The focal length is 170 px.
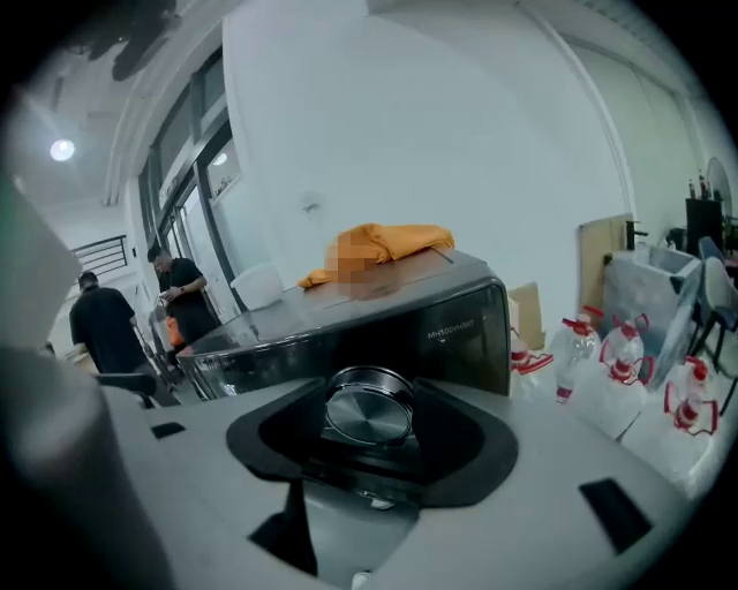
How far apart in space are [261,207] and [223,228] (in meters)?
1.056

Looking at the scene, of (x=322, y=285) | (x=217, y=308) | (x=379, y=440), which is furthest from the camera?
(x=217, y=308)

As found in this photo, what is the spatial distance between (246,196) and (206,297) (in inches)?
51.50

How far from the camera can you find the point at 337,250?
0.375 m

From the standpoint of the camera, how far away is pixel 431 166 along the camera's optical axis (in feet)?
2.128

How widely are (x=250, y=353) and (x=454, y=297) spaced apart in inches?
6.57

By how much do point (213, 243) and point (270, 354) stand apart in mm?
2170

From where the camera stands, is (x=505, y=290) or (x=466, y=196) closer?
(x=505, y=290)

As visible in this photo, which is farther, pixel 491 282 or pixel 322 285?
pixel 322 285

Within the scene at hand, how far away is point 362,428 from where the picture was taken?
10.6cm

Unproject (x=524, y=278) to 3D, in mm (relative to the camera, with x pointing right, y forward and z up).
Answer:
(807, 711, 82)

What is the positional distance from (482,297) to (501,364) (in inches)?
2.12

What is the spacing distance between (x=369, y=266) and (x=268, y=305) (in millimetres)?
262

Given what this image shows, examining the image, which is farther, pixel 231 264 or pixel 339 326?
pixel 231 264

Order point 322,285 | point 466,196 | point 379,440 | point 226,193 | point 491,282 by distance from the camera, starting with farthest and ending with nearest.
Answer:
point 226,193 → point 466,196 → point 322,285 → point 379,440 → point 491,282

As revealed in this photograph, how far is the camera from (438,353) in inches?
4.02

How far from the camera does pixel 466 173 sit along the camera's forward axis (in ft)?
2.035

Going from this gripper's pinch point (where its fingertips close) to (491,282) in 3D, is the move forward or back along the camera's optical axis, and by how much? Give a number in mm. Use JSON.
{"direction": "back", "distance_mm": 18}

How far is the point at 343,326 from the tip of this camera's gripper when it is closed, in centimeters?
3.3

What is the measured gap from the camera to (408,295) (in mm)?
117

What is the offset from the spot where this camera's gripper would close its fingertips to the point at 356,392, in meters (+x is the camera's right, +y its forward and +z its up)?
(0.000, 0.000, -0.012)

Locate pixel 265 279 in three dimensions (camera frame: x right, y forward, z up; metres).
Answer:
(-0.241, 0.381, 0.035)

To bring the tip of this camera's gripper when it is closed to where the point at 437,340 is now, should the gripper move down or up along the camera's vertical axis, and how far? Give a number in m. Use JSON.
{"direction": "up", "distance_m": 0.025}

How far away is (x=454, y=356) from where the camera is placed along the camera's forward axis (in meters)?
0.101

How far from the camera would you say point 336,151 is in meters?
0.716

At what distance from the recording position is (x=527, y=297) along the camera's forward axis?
0.671 metres

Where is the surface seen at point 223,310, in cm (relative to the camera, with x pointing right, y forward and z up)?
(-183.0, 184.4, -20.9)
